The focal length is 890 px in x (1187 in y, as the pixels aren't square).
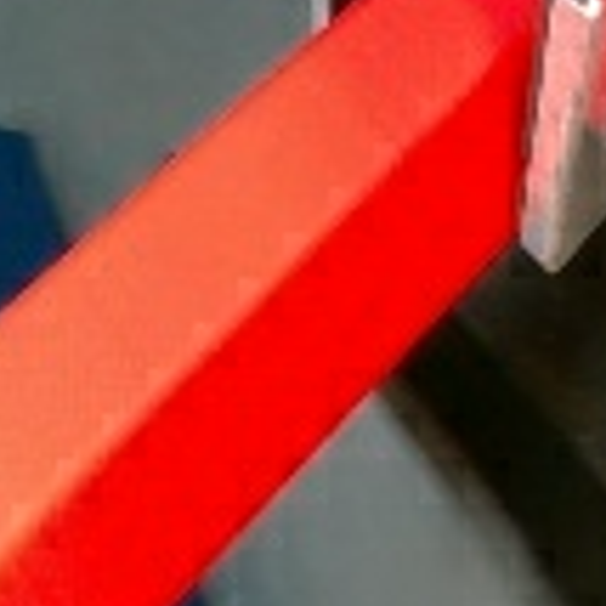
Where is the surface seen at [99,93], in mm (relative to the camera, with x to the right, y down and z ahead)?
(-71, -56, 324)

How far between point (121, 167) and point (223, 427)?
20.3cm

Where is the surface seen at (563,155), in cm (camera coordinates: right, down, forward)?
(3.8, -1.6, 12.4)

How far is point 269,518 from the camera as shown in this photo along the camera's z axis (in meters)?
0.275

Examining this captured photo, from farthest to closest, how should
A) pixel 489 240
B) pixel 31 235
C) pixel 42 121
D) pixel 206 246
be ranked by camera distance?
pixel 42 121, pixel 31 235, pixel 489 240, pixel 206 246

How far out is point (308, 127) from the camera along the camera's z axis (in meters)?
0.131

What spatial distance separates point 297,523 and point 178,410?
155mm

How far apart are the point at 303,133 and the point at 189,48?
17.7 cm

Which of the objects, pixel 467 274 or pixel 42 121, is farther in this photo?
pixel 42 121

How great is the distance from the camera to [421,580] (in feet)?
0.794

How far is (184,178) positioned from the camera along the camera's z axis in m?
0.130

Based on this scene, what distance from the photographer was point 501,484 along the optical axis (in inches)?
6.79

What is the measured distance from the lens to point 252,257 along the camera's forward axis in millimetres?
123

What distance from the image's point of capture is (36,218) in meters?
0.328

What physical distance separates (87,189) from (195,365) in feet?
0.727

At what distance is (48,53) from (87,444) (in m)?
0.251

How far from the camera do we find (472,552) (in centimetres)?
23.3

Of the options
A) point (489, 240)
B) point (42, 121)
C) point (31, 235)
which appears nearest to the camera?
point (489, 240)

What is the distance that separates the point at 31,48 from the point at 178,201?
24.3cm

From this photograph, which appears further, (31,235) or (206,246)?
(31,235)

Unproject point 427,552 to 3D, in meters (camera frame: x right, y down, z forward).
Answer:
(0.034, 0.051, 0.241)

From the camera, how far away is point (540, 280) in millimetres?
214

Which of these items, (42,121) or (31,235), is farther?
(42,121)
